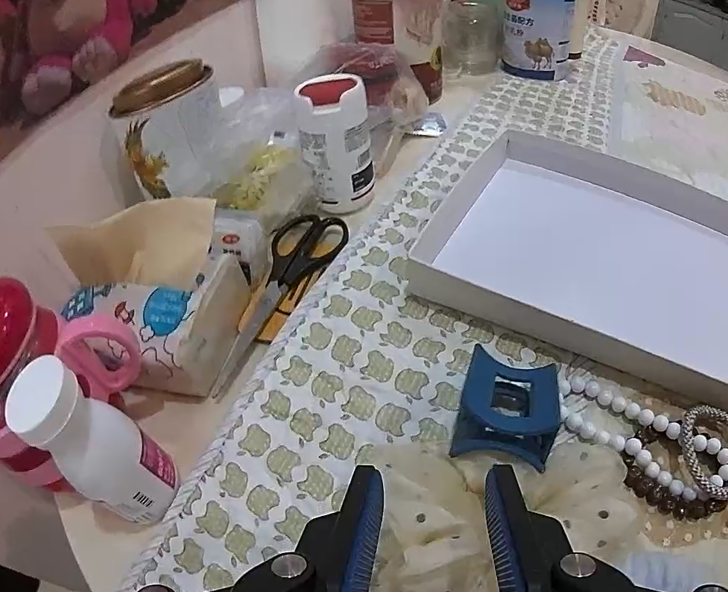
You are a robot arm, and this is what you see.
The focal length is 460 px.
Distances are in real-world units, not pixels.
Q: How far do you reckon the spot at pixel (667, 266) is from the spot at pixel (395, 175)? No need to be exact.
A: 0.25 m
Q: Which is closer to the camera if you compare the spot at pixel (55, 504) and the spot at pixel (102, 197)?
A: The spot at pixel (55, 504)
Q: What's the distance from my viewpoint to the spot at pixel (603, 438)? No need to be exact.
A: 0.21 m
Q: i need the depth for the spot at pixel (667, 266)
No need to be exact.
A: 0.30 m
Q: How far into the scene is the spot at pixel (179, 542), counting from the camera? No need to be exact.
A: 0.21 m
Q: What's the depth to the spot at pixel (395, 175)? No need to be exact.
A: 0.42 m
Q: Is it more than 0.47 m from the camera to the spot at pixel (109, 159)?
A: Nope
